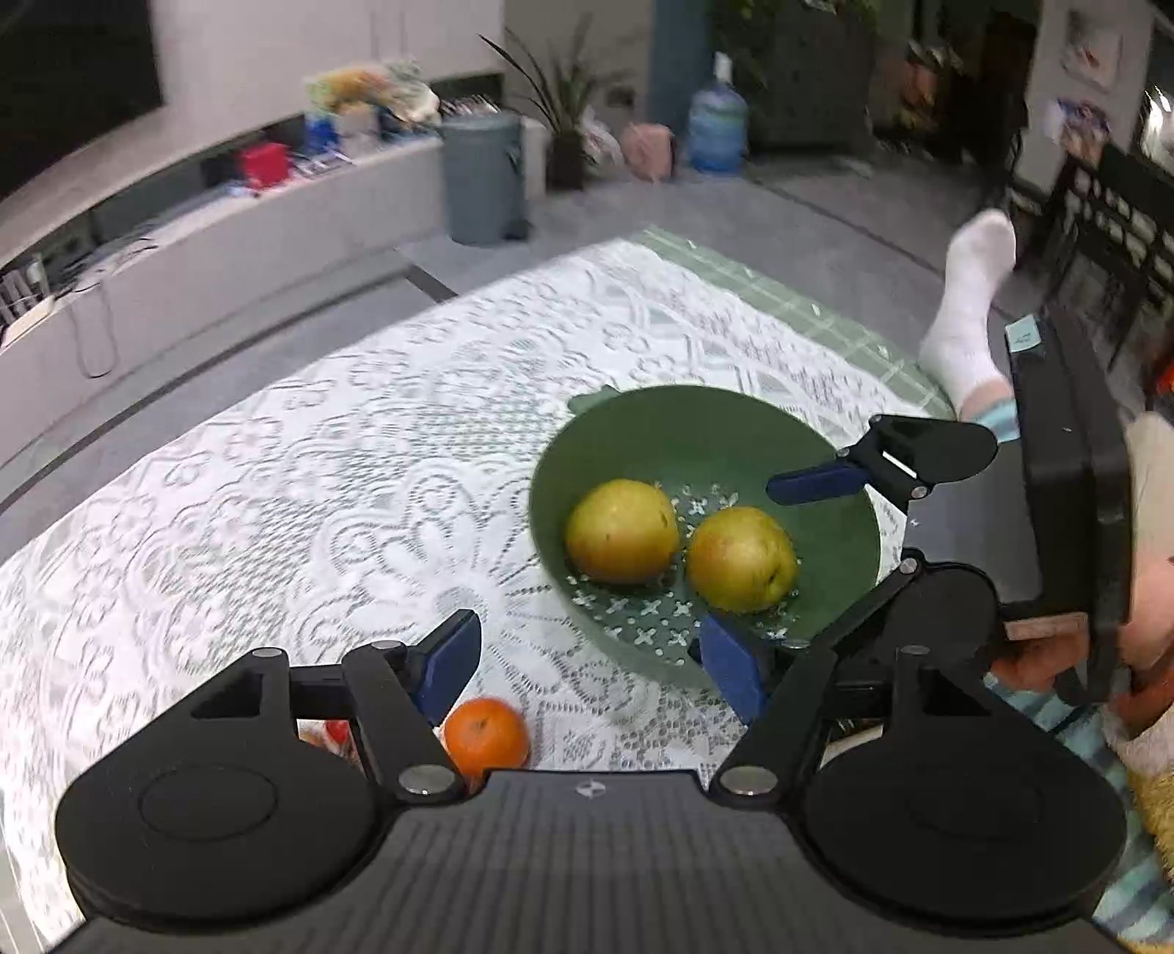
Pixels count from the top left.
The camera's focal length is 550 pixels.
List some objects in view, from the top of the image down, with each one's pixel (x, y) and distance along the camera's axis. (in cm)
green potted plant: [563, 92], 162.0 cm
blue water jug: [717, 115], 194.9 cm
pink bag: [649, 150], 192.3 cm
gray trash can: [483, 166], 135.9 cm
red box: [263, 166], 119.6 cm
white sock: [954, 351], 44.6 cm
green plastic colander: [709, 450], 35.2 cm
white lace tablecloth: [378, 488], 37.3 cm
orange fruit: [623, 531], 28.9 cm
orange fruit: [480, 735], 23.2 cm

